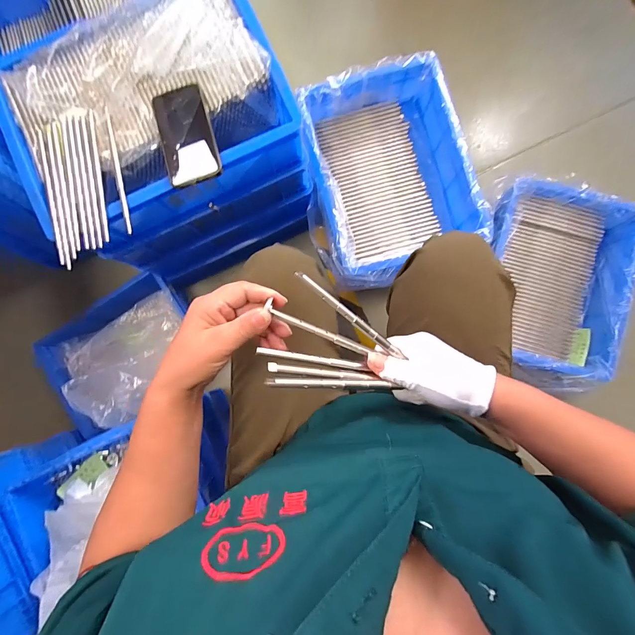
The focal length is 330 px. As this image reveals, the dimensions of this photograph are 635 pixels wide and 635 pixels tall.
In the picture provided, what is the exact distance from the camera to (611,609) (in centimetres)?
14.6

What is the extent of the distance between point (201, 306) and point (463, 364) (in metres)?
0.258

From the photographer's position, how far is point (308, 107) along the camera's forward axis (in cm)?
70.3

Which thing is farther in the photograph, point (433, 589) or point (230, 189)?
point (230, 189)

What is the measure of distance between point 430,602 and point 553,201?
86.4 cm

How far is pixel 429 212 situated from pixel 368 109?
0.907 feet

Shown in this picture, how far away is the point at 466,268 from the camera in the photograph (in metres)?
0.410

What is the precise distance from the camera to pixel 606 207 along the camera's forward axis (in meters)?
0.745

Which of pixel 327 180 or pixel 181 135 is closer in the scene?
pixel 181 135

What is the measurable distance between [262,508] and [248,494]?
0.057 ft

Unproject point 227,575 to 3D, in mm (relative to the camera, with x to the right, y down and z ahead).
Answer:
(-51, 144, 186)

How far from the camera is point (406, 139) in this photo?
29.97 inches

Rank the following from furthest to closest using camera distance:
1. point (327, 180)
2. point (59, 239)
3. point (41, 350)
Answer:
point (41, 350) > point (327, 180) > point (59, 239)

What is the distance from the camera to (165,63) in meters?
0.494

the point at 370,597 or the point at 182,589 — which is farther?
the point at 182,589

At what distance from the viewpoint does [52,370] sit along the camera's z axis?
30.30 inches

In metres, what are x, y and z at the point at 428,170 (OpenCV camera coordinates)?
(0.265, -0.352, 0.797)

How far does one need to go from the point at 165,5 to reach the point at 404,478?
2.212ft

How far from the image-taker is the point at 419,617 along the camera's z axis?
158 mm

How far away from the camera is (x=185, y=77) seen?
19.75 inches

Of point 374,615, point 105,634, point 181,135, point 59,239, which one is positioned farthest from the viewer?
point 181,135

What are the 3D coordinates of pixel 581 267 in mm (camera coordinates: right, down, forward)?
(610, -116, 770)

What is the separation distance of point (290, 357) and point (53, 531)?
0.514m
